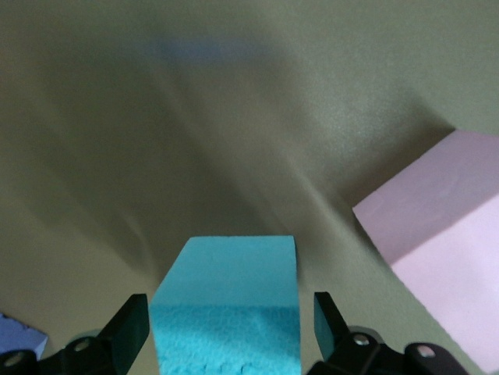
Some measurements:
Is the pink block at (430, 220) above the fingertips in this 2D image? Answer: yes
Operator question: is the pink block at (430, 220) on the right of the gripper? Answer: yes
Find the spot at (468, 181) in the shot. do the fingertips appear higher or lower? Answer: lower
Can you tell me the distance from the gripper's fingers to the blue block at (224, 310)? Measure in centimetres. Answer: roughly 5.4 cm
